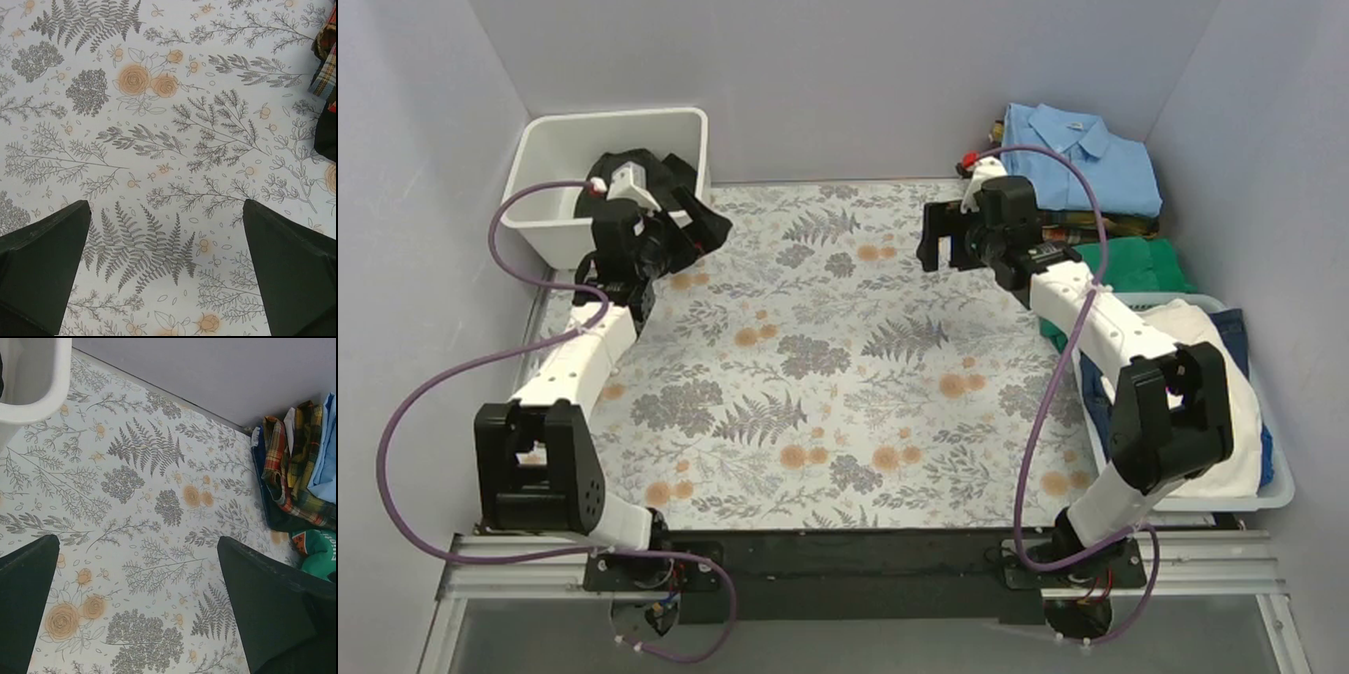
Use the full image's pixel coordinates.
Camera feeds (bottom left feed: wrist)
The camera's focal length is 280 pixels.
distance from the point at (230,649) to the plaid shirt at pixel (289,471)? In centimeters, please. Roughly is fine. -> Roughly 37 cm.
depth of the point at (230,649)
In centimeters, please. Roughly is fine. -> Roughly 46 cm.
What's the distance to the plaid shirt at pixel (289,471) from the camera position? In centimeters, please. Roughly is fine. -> Roughly 60 cm.
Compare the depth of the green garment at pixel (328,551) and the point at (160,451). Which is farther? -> The green garment at pixel (328,551).
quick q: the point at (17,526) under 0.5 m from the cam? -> Yep.
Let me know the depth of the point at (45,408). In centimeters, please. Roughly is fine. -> Roughly 17 cm.
